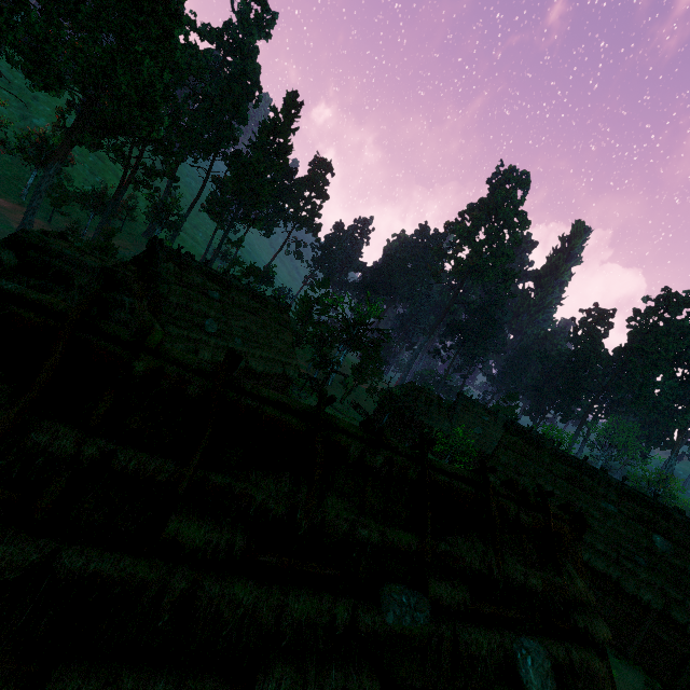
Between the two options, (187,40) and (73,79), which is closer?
(73,79)

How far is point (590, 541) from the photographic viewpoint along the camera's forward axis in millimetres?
19641

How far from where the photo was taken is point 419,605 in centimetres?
516

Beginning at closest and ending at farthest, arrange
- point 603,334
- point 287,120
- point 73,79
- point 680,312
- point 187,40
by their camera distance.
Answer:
point 73,79 < point 187,40 < point 287,120 < point 680,312 < point 603,334

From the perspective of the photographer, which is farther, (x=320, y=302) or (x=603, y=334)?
(x=603, y=334)

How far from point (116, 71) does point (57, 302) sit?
126 ft

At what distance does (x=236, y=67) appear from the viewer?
5656cm

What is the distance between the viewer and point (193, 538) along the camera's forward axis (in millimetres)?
4039

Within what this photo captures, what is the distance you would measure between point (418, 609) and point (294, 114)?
67380 millimetres

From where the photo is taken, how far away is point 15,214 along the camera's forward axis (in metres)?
38.3

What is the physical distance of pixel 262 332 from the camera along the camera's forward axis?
83.4 ft

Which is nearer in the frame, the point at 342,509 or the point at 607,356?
the point at 342,509

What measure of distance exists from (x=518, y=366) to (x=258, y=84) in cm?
7503

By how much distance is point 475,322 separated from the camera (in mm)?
75375

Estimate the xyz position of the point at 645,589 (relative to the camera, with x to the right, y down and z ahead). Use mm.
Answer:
(15652, 12730, 17984)

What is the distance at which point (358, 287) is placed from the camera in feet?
257

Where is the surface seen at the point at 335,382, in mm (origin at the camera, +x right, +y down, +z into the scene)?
(-1467, 5953, 55219)

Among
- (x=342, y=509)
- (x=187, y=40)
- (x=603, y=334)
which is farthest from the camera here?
(x=603, y=334)

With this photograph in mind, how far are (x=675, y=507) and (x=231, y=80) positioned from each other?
68.8 meters

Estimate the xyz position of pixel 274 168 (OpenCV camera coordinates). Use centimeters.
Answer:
(-1185, -2959, 5791)

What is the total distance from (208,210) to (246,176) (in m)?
8.40

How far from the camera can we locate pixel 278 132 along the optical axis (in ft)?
184

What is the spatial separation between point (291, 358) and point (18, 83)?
71.9 meters
